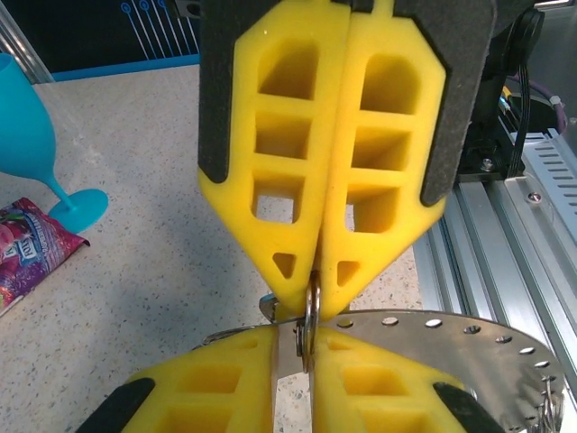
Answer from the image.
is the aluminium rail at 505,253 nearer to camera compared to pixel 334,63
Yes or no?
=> no
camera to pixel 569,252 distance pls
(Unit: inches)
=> roughly 10.8 in
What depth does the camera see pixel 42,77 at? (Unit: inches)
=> roughly 28.8 in
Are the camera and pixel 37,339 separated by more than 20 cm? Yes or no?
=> yes
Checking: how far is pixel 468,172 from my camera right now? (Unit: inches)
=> roughly 13.3 in
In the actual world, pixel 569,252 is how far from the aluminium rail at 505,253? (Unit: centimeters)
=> roughly 4.6 cm
